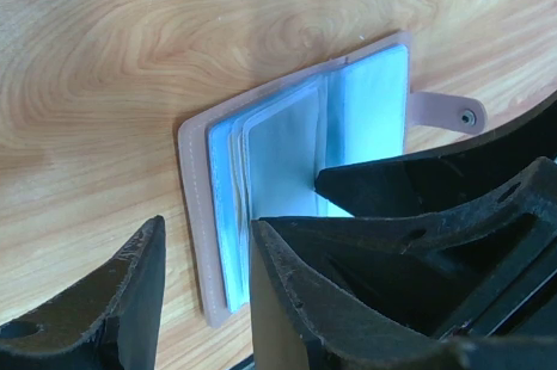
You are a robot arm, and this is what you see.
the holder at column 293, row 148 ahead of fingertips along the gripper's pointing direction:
7.5 cm
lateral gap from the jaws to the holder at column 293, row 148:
right 3.8 cm
